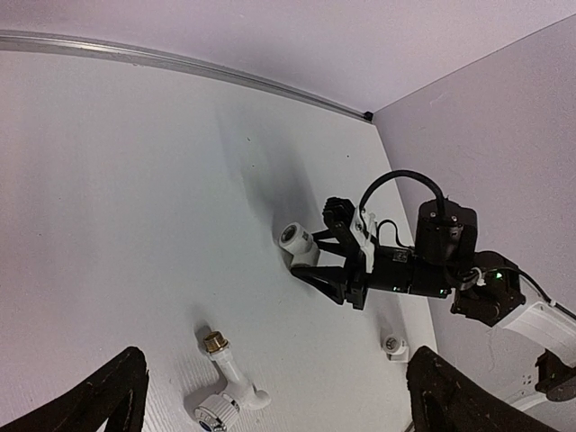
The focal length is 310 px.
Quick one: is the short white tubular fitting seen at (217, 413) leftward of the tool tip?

yes

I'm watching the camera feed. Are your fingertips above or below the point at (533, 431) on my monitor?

above

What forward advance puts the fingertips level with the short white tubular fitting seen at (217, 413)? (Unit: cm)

7.3

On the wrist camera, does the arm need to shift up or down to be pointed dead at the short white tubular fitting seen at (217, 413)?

down

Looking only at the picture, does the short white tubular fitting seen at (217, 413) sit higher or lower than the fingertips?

lower

